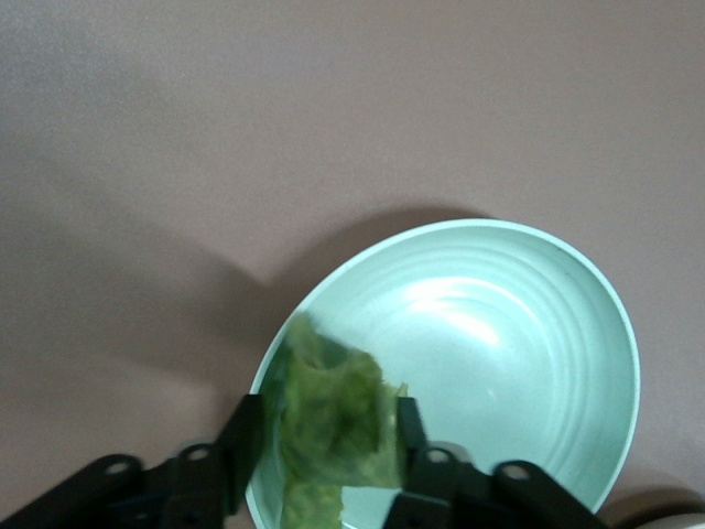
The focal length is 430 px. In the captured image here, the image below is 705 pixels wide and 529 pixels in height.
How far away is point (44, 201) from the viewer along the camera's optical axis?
0.164 metres

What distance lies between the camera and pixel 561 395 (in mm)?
223

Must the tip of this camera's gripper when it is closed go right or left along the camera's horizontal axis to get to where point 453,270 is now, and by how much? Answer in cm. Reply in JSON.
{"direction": "right", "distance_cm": 5.5}

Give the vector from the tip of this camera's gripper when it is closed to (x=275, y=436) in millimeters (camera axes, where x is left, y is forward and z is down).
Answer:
(21, 5, 4)

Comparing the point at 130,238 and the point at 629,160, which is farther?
the point at 629,160

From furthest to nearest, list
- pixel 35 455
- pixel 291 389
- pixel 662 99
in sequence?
pixel 662 99
pixel 35 455
pixel 291 389

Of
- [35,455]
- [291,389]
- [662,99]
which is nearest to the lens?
[291,389]

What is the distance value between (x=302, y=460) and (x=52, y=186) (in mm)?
140

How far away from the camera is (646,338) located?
24.6 centimetres

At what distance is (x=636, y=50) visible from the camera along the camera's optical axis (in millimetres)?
211

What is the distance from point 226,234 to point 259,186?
0.025m

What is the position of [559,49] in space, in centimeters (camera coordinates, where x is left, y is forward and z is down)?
(-9.7, 20.2, -10.5)

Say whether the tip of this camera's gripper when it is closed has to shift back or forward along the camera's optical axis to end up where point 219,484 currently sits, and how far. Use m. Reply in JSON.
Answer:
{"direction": "back", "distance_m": 0.065}

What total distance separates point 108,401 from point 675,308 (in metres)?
0.303

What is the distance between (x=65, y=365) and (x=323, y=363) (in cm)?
10.8

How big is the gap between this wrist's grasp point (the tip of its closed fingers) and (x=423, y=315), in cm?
6.9

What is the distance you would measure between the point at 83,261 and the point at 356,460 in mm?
132

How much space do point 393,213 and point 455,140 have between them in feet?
0.146

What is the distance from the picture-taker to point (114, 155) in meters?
0.167

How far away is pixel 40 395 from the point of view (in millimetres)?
177

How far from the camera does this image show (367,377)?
0.157m

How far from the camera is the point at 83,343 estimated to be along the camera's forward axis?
0.177 meters

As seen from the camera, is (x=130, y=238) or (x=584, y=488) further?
(x=584, y=488)

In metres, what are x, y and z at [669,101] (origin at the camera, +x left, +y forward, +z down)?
(-0.164, 0.221, -0.087)

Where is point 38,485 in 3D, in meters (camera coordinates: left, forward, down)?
(0.137, 0.183, 0.093)

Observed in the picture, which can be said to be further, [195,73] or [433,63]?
[433,63]

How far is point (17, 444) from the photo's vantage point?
0.584 ft
